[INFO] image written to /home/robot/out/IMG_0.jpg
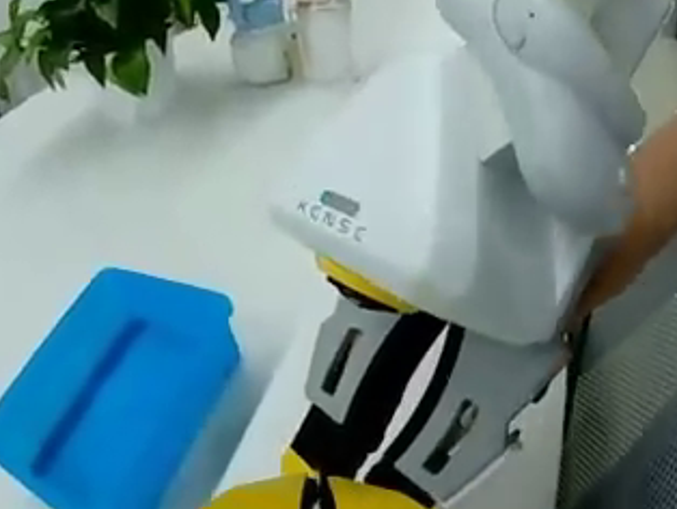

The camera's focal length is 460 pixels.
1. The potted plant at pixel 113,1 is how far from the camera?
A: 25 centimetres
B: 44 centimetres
B
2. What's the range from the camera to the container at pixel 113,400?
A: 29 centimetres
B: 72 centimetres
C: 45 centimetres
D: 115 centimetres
A
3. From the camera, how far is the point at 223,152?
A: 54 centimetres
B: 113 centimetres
A
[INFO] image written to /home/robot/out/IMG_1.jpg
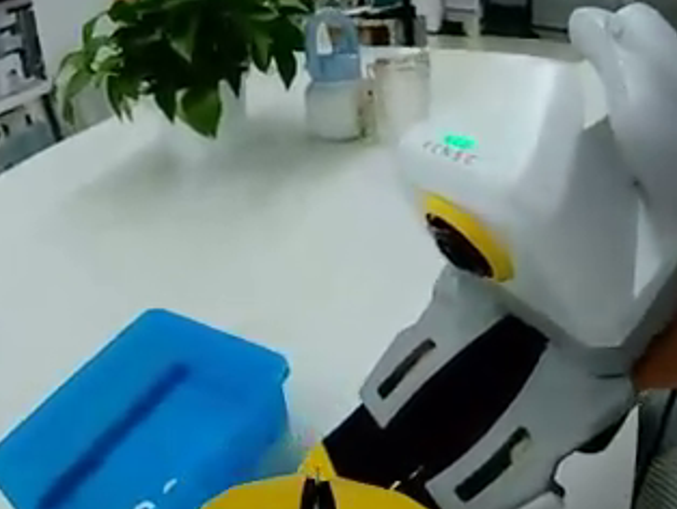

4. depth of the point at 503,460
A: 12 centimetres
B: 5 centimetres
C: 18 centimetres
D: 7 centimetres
A
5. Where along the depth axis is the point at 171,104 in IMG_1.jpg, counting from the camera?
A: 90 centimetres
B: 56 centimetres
B
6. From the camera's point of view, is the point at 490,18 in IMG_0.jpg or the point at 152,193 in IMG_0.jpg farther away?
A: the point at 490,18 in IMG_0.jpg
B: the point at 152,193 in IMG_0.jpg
B
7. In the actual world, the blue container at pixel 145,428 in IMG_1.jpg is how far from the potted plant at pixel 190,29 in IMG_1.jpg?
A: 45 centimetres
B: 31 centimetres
A
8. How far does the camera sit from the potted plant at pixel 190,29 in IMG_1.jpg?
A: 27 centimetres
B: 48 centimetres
B
